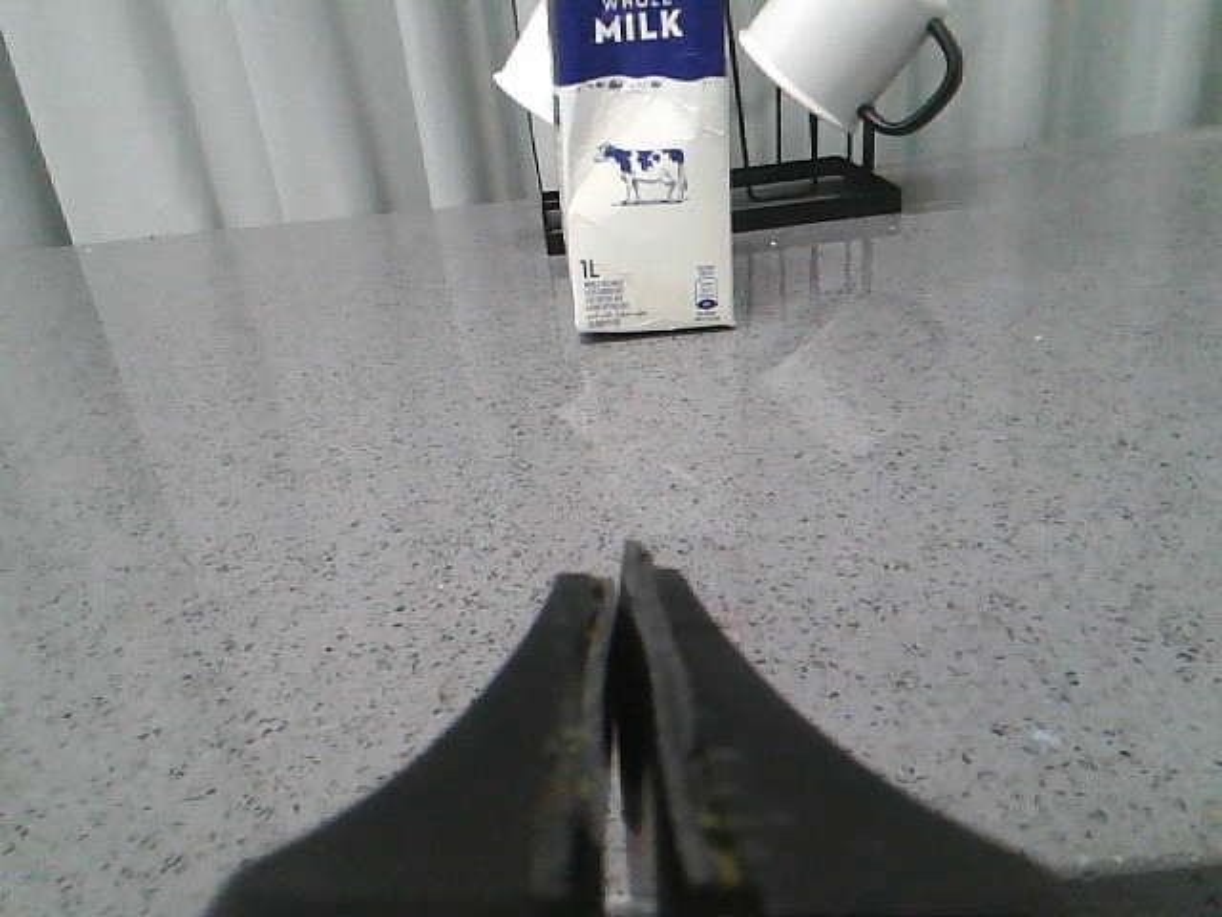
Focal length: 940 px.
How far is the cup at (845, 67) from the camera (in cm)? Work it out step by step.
Real size ≈ 11.0 cm
Opposite edges: (760, 67), (961, 67)
Size in the image = 961 − 760 = 201 px
Distance from the camera = focal length × real size / size in the image = 940 × 11.0 / 201 = 51.4 cm
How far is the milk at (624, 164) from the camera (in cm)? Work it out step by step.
Real size ≈ 7.1 cm
Opposite edges: (560, 167), (728, 160)
Size in the image = √((728 − 560)² + (167 − 160)²) = 168 px
Distance from the camera = focal length × real size / size in the image = 940 × 7.1 / 168 = 39.7 cm
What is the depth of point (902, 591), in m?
0.244
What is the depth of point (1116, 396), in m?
0.334
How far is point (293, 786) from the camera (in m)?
0.205
